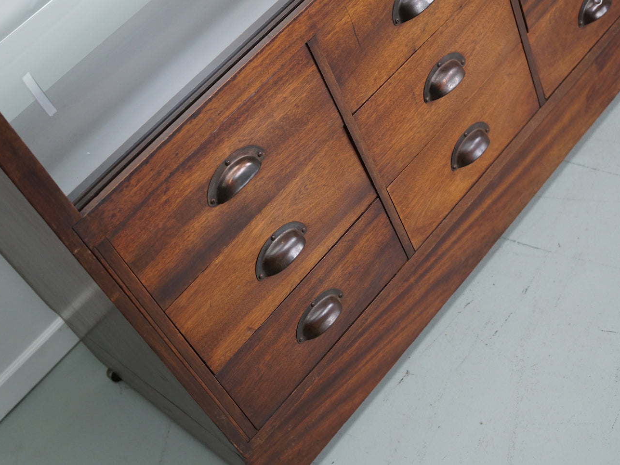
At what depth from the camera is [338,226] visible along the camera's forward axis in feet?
4.04

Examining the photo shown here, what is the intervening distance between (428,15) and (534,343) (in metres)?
0.72

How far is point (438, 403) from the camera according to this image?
1404mm

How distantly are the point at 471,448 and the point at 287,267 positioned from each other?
531mm

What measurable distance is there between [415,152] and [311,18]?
39cm

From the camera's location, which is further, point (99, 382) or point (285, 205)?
point (99, 382)

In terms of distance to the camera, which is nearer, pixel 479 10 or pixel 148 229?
pixel 148 229

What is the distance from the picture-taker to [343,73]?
115cm

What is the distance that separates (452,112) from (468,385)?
0.57m

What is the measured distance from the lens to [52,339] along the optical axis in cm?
179

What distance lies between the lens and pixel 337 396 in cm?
136

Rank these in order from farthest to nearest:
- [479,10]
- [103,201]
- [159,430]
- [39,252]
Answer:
1. [159,430]
2. [479,10]
3. [39,252]
4. [103,201]

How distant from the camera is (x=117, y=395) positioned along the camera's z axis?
169 cm

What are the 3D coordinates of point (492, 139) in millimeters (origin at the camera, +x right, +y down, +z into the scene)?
(408, -209, 1491)

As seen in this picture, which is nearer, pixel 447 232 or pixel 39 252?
pixel 39 252

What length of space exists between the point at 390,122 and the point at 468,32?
26 centimetres

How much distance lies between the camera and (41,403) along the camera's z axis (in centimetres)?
174

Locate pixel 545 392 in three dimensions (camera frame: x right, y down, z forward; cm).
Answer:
(47, 32, 135)

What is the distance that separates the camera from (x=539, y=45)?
148 centimetres

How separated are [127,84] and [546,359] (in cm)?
100

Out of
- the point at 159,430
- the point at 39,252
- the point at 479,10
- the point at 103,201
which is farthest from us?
the point at 159,430

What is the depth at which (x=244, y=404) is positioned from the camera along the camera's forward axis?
1180 millimetres

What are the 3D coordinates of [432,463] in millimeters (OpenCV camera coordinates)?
(242, 457, 1318)
